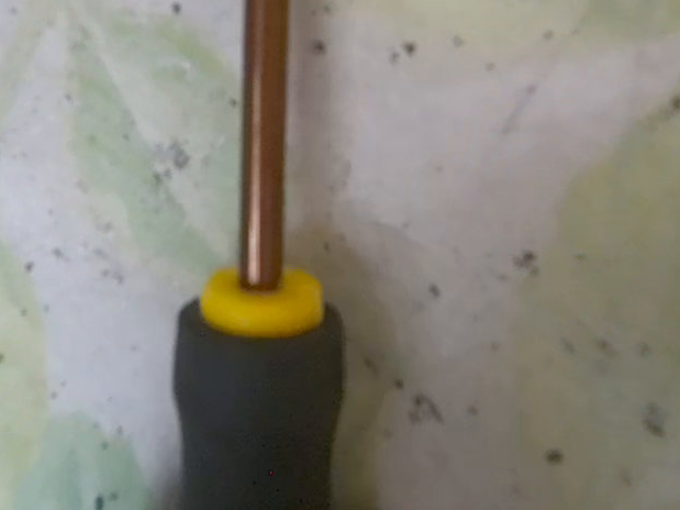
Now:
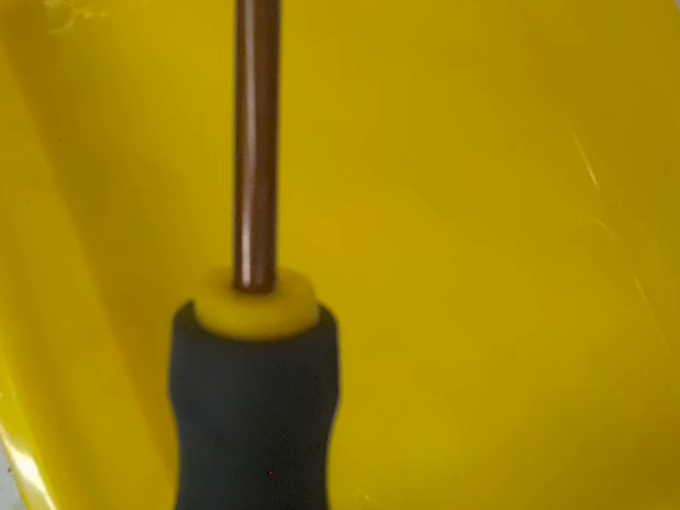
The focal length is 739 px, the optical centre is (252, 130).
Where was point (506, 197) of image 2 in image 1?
out of view
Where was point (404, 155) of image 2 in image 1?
out of view
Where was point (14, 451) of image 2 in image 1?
out of view
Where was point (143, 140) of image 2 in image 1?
out of view
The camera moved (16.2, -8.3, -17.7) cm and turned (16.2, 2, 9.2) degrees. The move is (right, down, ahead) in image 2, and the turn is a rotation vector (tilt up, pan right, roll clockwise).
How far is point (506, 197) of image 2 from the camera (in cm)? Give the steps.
Match in image 1: out of view, so can't triangulate
Estimated depth ≈ 23.1 cm
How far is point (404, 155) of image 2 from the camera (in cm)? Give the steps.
Match in image 1: out of view, so can't triangulate
Estimated depth ≈ 23.5 cm
